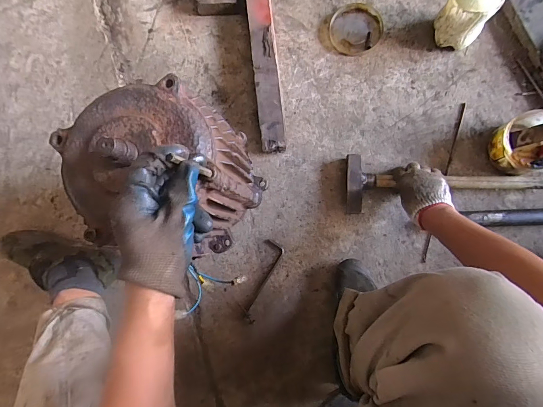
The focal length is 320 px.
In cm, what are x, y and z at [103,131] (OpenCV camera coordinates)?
(-19.2, -8.3, 38.1)

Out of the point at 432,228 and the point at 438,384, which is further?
the point at 432,228

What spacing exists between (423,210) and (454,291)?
0.295 metres

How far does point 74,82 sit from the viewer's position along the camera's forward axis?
0.770m

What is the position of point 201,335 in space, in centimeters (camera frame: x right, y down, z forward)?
(-14.4, 27.6, 67.2)

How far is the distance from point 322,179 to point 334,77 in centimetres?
22.9

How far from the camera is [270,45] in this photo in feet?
2.171

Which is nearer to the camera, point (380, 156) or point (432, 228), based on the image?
point (432, 228)

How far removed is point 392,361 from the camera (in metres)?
0.271

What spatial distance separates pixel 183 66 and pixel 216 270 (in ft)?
1.529

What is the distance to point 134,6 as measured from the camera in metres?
0.773

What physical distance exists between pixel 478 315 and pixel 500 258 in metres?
0.210

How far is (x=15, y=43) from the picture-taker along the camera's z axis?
2.634 feet

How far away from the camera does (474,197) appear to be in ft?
2.057

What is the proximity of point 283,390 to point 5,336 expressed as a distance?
61.9cm

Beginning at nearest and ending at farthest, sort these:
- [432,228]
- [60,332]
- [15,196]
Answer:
[432,228] → [60,332] → [15,196]

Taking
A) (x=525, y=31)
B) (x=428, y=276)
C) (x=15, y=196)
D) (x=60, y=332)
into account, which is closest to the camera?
(x=428, y=276)

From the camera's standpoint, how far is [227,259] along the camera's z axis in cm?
68.4

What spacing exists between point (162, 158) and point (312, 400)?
0.577 m

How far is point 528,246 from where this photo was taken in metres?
0.605

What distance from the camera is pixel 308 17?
71.4 cm

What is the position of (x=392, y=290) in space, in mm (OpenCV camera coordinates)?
(137, 98, 346)

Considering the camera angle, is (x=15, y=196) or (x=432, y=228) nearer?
(x=432, y=228)
